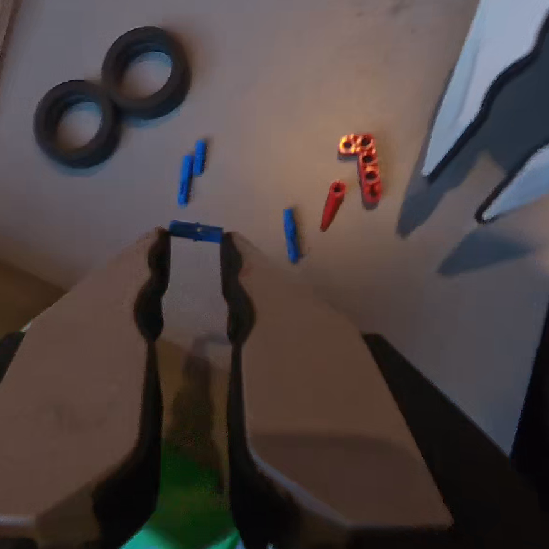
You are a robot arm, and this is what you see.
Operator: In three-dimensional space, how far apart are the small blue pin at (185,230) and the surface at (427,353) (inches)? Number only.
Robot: 5.4
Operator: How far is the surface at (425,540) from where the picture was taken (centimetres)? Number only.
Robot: 6.5
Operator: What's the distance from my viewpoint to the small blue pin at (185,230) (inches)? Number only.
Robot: 5.9
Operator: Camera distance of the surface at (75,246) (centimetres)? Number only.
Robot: 25.0
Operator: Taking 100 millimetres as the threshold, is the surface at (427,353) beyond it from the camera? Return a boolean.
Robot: True
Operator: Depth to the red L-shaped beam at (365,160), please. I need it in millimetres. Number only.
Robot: 244
